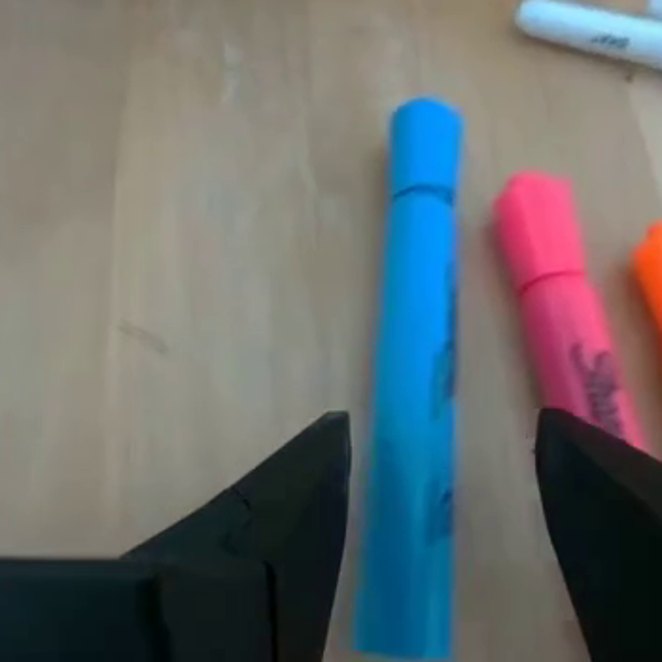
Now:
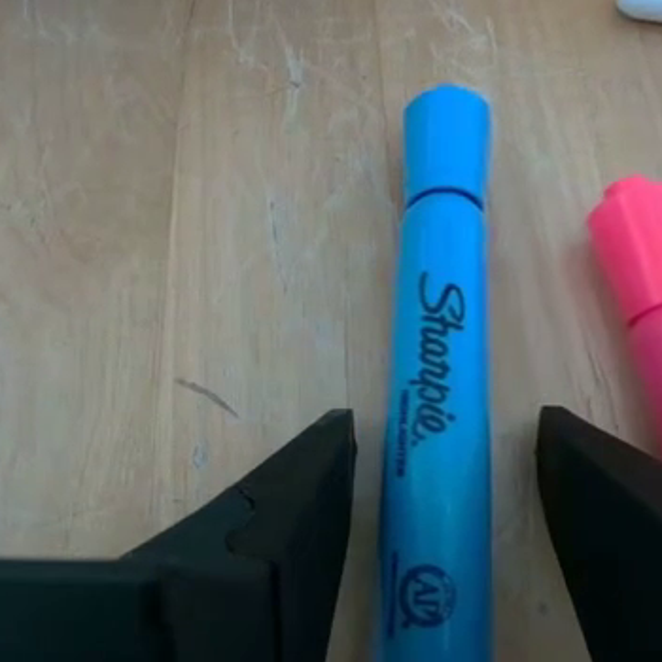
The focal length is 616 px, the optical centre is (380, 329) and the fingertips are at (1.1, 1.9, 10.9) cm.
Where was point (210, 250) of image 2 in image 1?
[153, 214]
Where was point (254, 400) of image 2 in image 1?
[190, 340]
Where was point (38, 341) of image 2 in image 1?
out of view
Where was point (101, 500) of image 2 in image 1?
[54, 431]
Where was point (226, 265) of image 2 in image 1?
[166, 227]
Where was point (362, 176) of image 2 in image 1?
[291, 159]
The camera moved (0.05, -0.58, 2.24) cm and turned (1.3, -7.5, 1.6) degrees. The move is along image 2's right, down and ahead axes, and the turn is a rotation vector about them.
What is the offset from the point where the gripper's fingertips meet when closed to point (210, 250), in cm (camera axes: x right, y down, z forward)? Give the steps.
Same point in image 1: (153, 214)
Lens distortion: small
With the camera's turn undone = (153, 214) rotated by (-1.3, 7.5, -1.6) degrees = (239, 238)
Parallax in x = 239 - 210 = 29 px
Pixels from centre = 239 - 380 = -141 px
Depth = (focal length × move right - pixels from centre × move ahead) / parallax = (616 × 0.05 - (-141) × 2.24) / 29 = (30.8 - (-315.84)) / 29 = 346.64 / 29 = 12.0 cm
Right of the camera = (x - centre x) × depth / focal length = (210 - 380) × 12.0 / 616 = -3.3 cm
Down from the camera = (y - centre y) × depth / focal length = (250 - 329) × 12.0 / 616 = -1.5 cm
From the fingertips = (right, down, depth) - fingertips = (-3.3, -1.5, 12.0) - (1.1, 1.9, 10.9) = (-4.4, -3.4, 1.1) cm
Would the fingertips close on that exact spot? no
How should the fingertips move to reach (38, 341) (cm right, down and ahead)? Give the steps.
Same point in image 1: out of view, so can't triangulate
Depth by eye ≈ 11.8 cm
Right of the camera = (x - centre x) × depth / focal length = (38 - 380) × 11.8 / 616 = -6.6 cm
Down from the camera = (y - centre y) × depth / focal length = (341 - 329) × 11.8 / 616 = 0.2 cm
From the fingertips = (right, down, depth) - fingertips = (-6.6, 0.2, 11.8) - (1.1, 1.9, 10.9) = (-7.7, -1.7, 0.9) cm
Would the fingertips close on that exact spot? no
